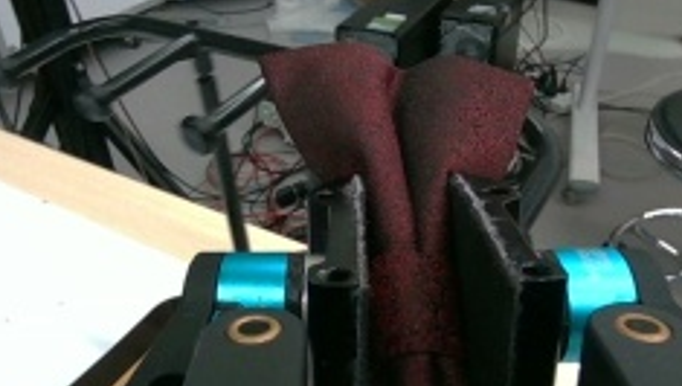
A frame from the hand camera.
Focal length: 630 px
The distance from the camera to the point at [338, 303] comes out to 77 millimetres.
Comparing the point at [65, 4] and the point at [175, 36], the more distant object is the point at [65, 4].
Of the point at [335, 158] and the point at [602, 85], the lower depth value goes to the point at [335, 158].
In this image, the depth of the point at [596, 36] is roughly 1586 millimetres.
